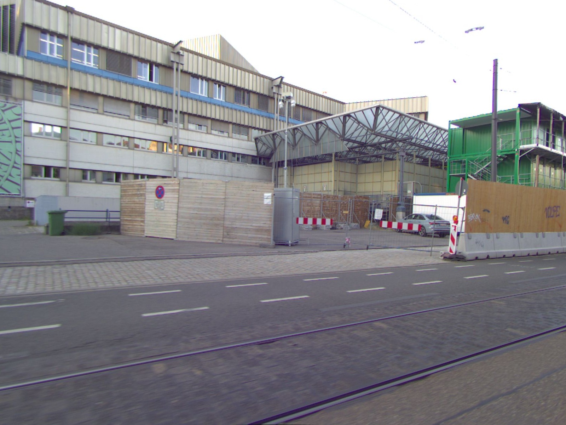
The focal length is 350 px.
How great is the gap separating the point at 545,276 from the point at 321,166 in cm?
2639

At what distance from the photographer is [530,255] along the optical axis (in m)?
15.4

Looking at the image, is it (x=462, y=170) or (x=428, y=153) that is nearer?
(x=462, y=170)

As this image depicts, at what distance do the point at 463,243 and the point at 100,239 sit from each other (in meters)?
14.0

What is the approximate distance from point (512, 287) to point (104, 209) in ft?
65.6

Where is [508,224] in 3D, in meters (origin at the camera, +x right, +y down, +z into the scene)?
(9.85, 0.49, 15.39)

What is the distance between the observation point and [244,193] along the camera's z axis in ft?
46.3

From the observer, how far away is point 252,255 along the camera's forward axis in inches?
447

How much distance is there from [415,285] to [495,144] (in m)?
24.6

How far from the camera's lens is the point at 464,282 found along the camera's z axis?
8178mm

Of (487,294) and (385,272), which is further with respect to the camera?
(385,272)

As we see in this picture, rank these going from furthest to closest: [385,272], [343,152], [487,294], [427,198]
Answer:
[343,152]
[427,198]
[385,272]
[487,294]

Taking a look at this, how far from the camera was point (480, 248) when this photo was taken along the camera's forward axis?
46.2 feet

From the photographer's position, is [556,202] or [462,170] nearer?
[556,202]

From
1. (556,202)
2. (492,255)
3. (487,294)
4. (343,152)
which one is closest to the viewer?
(487,294)

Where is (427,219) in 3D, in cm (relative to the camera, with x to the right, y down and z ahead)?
(920, 45, 2243)

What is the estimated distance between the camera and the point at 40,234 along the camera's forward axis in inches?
544

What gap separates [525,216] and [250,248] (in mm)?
12673

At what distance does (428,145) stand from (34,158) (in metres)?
32.7

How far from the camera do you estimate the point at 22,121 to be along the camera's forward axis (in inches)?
988

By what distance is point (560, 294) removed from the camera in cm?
708

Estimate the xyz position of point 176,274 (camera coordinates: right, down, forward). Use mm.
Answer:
(-2524, 1415, 8195)

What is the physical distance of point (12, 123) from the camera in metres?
24.5
